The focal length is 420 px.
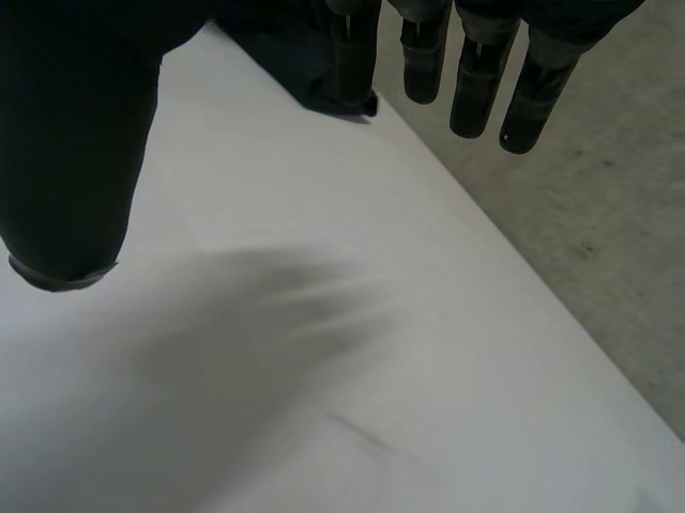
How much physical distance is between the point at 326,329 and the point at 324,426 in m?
0.061

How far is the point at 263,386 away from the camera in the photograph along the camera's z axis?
19.6 centimetres

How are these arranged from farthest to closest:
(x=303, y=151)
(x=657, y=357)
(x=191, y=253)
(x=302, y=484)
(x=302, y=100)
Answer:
(x=657, y=357)
(x=302, y=100)
(x=303, y=151)
(x=191, y=253)
(x=302, y=484)

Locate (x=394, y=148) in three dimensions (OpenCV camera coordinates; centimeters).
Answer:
(7.7, -14.5, 58.0)

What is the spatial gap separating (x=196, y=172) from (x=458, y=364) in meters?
0.229

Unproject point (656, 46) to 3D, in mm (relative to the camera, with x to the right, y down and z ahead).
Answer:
(398, -259, 524)

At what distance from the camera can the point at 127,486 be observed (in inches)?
5.43

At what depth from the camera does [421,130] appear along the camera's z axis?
0.729 meters

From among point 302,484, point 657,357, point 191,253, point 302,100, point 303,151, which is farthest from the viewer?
point 657,357

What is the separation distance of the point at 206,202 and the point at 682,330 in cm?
59.7

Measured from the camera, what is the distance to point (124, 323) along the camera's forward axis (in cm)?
17.4

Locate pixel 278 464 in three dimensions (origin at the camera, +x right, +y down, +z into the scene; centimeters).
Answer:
(-2.5, 8.9, 17.6)

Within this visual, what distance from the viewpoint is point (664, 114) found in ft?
1.719

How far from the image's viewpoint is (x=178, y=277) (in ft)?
0.678

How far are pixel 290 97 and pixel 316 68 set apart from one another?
1.86 inches

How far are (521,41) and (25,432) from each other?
712 mm

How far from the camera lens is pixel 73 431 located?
13.9cm

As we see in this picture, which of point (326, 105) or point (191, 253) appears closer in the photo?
point (191, 253)

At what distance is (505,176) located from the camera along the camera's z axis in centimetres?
64.8

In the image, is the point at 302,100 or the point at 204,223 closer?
the point at 204,223

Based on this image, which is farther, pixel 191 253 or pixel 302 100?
pixel 302 100

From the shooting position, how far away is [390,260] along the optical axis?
1.162 feet

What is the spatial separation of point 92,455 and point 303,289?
0.143 metres
